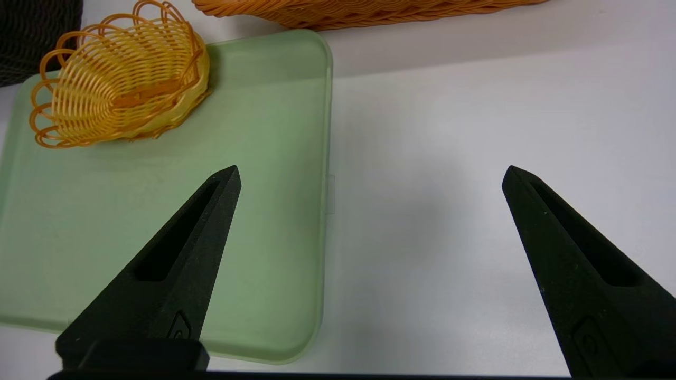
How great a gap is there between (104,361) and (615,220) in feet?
0.853

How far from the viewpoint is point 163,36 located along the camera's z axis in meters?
0.304

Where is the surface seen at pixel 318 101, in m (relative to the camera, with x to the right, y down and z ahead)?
(-0.019, -0.076, 0.286)

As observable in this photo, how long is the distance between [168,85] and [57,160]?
0.164m

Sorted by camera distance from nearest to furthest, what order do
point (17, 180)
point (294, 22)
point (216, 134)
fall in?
point (294, 22)
point (216, 134)
point (17, 180)

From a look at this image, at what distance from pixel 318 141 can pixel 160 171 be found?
157 millimetres

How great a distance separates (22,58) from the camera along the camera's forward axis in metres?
0.347

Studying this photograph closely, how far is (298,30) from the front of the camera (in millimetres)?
289

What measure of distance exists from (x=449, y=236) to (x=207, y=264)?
0.600 ft

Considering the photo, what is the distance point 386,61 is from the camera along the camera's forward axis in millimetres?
277

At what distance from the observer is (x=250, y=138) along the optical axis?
0.298 metres

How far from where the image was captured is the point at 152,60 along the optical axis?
323mm

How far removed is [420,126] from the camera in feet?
0.847

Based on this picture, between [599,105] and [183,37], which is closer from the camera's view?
[599,105]

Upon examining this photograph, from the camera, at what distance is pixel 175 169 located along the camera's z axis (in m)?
0.315

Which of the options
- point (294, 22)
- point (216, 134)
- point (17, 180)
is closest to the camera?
point (294, 22)

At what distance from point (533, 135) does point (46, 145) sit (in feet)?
1.264

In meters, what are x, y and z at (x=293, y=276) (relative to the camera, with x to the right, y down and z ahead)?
(-0.036, 0.065, 0.262)

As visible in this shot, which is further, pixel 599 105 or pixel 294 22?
pixel 294 22

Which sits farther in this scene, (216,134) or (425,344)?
(216,134)

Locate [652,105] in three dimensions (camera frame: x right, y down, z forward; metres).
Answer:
(0.199, -0.055, 0.217)

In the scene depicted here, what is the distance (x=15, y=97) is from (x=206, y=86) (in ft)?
0.844

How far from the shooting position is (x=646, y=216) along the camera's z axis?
206mm
